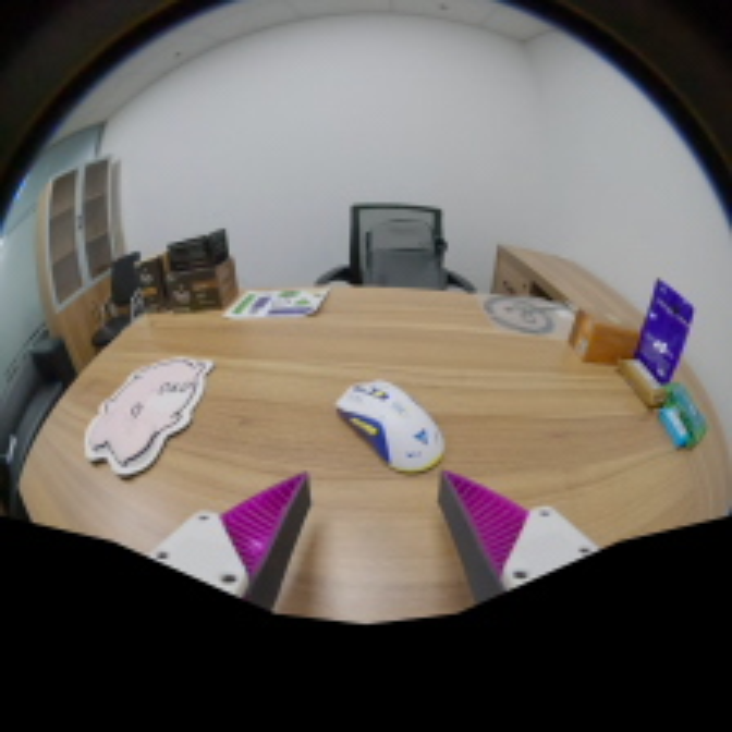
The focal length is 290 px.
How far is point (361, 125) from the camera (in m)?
1.163
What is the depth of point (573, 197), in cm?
118.2
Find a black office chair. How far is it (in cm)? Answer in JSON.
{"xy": [400, 243], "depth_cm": 110.7}
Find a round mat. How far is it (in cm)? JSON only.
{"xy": [527, 315], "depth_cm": 52.2}
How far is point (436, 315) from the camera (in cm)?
51.3
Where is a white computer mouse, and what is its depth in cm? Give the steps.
Location: (390, 423)
Endpoints: (371, 446), (415, 402)
Size in pixels = sqrt((415 - 371)**2 + (446 - 402)**2) = 62 px
Actual size ~ 5.9 cm
Depth = focal length * actual size / size in pixels = 290 * 5.9 / 62 = 27.6 cm
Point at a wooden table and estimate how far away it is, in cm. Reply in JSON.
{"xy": [312, 361], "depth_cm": 39.4}
